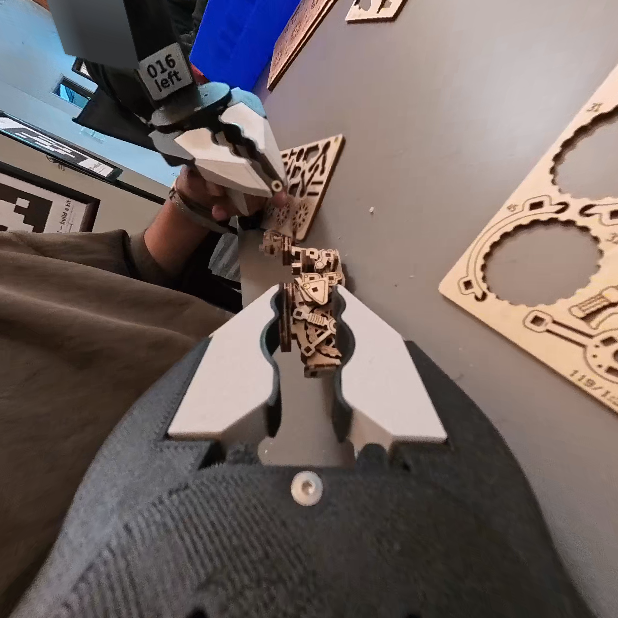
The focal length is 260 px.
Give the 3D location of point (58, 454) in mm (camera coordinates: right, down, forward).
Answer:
(-190, 111, 197)

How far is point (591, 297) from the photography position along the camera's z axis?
3.28 inches

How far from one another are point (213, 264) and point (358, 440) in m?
2.708

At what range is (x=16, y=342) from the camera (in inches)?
8.97

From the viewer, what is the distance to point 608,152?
3.52 inches

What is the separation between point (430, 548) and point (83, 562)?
58 millimetres

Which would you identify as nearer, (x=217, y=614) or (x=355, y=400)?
(x=217, y=614)

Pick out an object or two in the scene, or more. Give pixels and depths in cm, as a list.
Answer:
- grey table (451,167): 13.5 cm
- wooden model (312,314): 14.4 cm

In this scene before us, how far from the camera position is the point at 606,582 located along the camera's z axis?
7.1 centimetres

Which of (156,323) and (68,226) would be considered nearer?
(156,323)

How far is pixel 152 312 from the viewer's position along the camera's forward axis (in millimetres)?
308

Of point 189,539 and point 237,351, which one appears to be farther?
point 237,351

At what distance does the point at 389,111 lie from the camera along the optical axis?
179 mm

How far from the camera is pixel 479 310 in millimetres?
107

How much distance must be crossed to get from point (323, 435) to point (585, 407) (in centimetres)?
12.2

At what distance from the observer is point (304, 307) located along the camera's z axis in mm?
147

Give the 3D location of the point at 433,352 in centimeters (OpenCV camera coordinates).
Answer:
(5.8, 2.0, 12.1)

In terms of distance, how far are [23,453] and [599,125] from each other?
0.366 m
